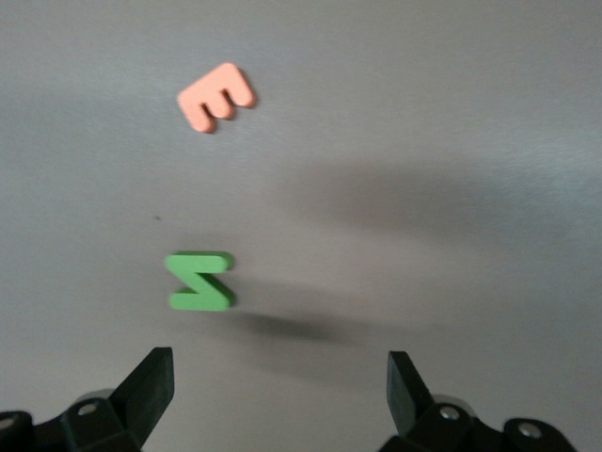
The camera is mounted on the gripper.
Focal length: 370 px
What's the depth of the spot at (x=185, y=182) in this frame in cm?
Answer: 18.5
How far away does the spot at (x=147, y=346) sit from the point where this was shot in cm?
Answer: 20.6
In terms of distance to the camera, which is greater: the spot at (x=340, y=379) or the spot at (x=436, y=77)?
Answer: spot at (x=340, y=379)
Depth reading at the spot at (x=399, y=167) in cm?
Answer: 17.1
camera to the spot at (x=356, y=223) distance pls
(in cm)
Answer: 17.9
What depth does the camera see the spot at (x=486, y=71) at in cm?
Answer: 15.9
